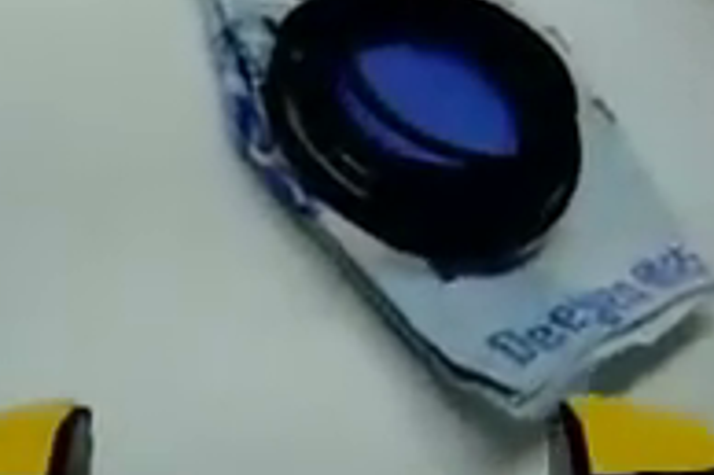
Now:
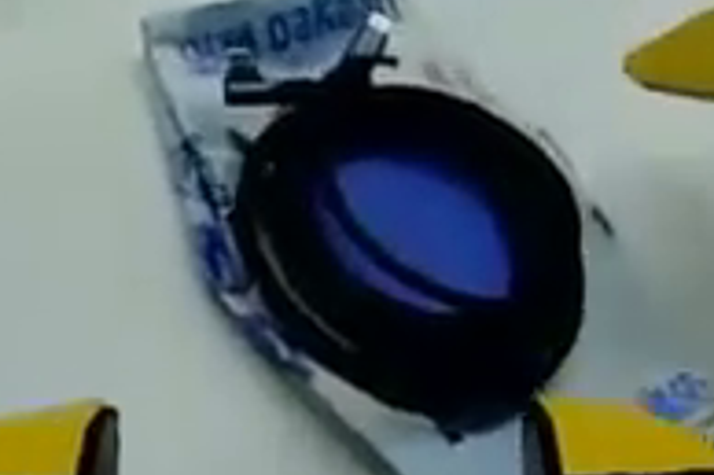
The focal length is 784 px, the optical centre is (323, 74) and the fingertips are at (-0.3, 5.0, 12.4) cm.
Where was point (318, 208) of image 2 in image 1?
[341, 86]
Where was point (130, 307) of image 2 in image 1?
[167, 171]
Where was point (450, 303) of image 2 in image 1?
[458, 158]
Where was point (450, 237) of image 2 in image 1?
[461, 105]
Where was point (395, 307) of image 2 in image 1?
[406, 162]
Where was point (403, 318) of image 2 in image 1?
[412, 171]
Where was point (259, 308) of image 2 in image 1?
[282, 161]
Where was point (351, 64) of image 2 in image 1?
out of view
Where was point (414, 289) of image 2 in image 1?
[424, 148]
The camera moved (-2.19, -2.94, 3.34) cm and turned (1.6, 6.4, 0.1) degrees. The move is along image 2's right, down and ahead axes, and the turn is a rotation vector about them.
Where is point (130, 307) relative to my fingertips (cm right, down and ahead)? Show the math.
Same point in image 1: (167, 171)
Lens distortion: too large to triangulate
Depth ≈ 20.3 cm
Right of the camera ≈ -5.3 cm
Down from the camera ≈ 6.3 cm
Offset = (right, down, depth) - fingertips = (-5.3, 6.3, 20.3) - (-0.3, 5.0, 12.4) = (-5.0, 1.3, 7.9) cm
Would the fingertips close on that exact spot? no
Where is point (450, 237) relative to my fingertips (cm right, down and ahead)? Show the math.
Same point in image 1: (461, 105)
Lens distortion: small
With the camera's turn undone = (461, 105) rotated by (-1.6, -6.4, -0.1) degrees = (372, 126)
Disparity in y = 126 - 237 = -111 px
Pixels from centre = 126 - 74 = 52 px
Depth = (focal length * move down - pixels from centre * move ahead) / disparity = (784 * (-2.94) - 52 * 3.34) / (-111) = (-2304.96 - 173.68) / (-111) = -2478.64 / (-111) = 22.3 cm
Right of the camera = (x - centre x) * depth / focal length = (450 - 323) * 22.3 / 784 = 3.6 cm
Down from the camera = (y - centre y) * depth / focal length = (237 - 74) * 22.3 / 784 = 4.6 cm
Offset = (right, down, depth) - fingertips = (3.6, 4.6, 22.3) - (-0.3, 5.0, 12.4) = (3.9, -0.4, 9.9) cm
Would the fingertips close on that exact spot? no
